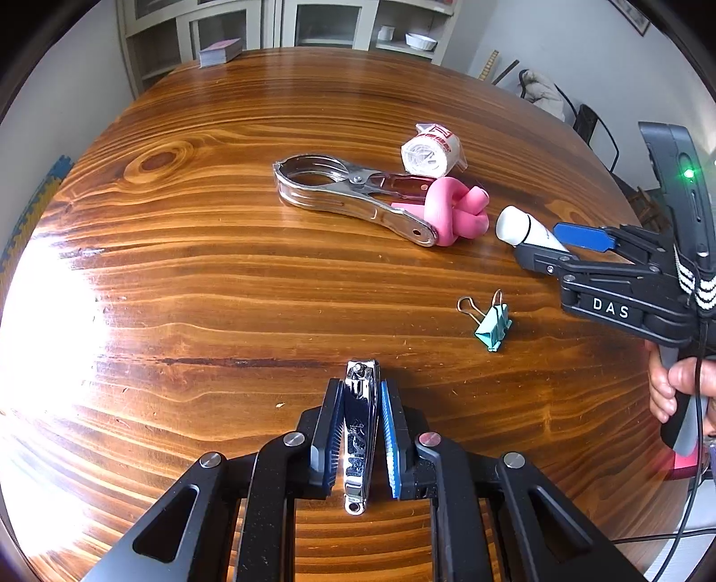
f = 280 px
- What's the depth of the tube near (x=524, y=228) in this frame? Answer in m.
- 0.165 metres
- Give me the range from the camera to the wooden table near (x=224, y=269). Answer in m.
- 0.145 metres
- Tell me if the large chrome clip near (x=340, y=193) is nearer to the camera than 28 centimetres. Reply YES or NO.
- YES
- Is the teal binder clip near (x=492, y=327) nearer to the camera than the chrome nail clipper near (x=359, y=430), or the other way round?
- The chrome nail clipper
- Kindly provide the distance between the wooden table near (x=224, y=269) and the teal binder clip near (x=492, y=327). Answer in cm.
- 15.8 centimetres
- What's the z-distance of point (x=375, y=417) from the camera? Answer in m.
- 0.106 metres
